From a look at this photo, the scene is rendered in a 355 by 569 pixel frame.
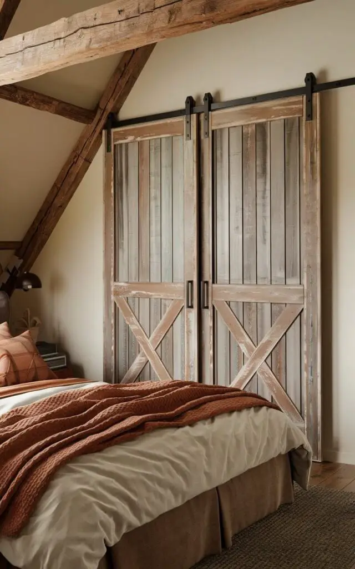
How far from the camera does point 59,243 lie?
5480 millimetres

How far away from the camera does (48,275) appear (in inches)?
220

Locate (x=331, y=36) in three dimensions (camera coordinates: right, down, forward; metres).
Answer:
(0.99, -1.58, 4.10)

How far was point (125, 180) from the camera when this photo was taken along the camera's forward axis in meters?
5.00

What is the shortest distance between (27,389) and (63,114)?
88.7 inches

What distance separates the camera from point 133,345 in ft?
16.5

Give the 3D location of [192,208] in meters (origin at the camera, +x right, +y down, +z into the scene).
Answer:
(0.11, -0.55, 4.64)

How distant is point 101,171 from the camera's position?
5195 mm

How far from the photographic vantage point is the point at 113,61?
4.94 meters

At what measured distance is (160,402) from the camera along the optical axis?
299cm

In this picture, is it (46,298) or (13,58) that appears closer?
(13,58)

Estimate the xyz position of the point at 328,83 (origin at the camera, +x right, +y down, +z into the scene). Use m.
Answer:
(0.97, -1.29, 4.11)

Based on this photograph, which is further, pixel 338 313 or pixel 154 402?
pixel 338 313

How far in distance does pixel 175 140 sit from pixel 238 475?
8.74 feet

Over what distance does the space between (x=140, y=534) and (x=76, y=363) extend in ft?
10.3

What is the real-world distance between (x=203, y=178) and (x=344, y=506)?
241cm

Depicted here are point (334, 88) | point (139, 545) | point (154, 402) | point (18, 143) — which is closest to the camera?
point (139, 545)

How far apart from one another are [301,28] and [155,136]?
1.30m

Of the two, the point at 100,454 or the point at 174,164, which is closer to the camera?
the point at 100,454

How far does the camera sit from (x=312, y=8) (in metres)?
4.17

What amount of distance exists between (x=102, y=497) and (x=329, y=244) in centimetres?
249

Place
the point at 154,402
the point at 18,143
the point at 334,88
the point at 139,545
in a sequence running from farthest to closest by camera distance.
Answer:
the point at 18,143 → the point at 334,88 → the point at 154,402 → the point at 139,545

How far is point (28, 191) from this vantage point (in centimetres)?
521
